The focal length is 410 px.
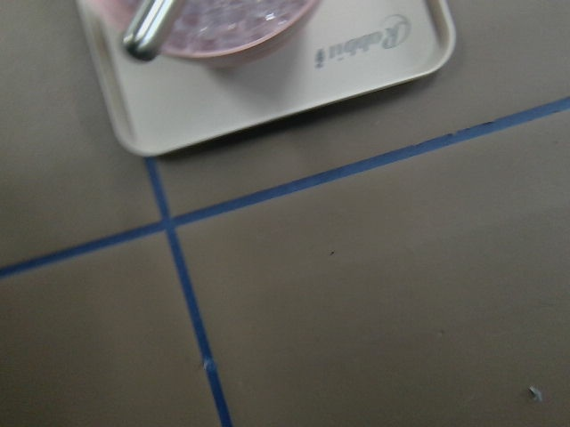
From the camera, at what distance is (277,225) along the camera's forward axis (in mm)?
371

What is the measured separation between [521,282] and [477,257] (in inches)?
1.65

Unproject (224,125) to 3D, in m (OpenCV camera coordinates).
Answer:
(-0.054, -0.081, 0.370)

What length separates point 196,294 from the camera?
376mm

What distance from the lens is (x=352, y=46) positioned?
36.3 cm

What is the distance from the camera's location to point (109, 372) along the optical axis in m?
0.382

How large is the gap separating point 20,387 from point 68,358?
56 mm

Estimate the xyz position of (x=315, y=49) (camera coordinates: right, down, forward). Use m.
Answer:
(0.027, -0.147, 0.366)

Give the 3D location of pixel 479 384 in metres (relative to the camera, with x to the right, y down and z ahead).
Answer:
(0.167, 0.145, 0.355)

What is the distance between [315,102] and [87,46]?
221 millimetres

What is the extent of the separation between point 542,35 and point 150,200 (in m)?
0.373

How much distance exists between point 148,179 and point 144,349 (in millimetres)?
156

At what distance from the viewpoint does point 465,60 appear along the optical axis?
0.358m

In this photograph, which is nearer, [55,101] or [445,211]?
[445,211]

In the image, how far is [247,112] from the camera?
14.53 inches

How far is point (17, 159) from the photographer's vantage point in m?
0.392

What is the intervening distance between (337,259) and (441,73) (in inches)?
7.32

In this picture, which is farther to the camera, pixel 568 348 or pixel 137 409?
pixel 137 409

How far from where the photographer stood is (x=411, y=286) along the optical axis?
1.183 feet

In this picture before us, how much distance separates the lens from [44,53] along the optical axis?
15.35 inches
